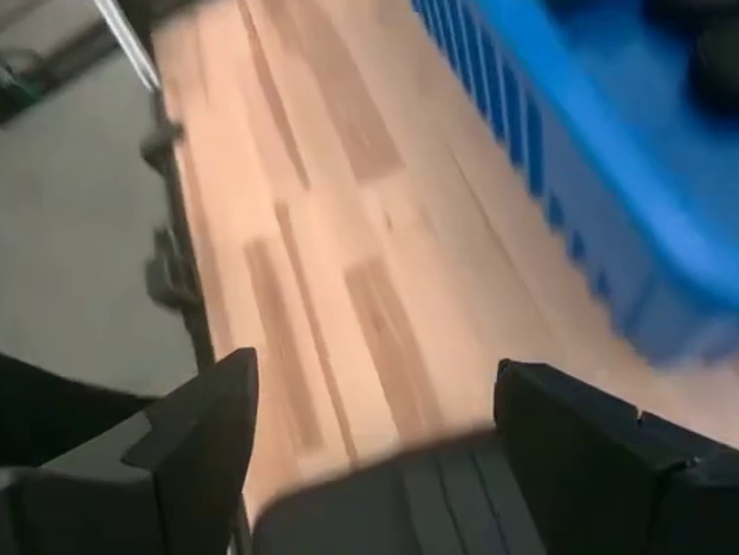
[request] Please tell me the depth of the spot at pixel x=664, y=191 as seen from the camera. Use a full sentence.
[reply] The depth of the spot at pixel x=664, y=191 is 18.9 cm.
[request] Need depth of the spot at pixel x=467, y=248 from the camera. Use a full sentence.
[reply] The depth of the spot at pixel x=467, y=248 is 42.2 cm.
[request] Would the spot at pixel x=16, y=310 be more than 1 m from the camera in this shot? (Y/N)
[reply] Y
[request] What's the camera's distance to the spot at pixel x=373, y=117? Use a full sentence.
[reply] From the lens, the spot at pixel x=373, y=117 is about 49.9 cm away.
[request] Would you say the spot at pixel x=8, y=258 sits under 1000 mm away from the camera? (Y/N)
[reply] N
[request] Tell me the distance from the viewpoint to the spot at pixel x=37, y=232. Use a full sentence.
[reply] In this image, the depth of the spot at pixel x=37, y=232 is roughly 188.1 cm.
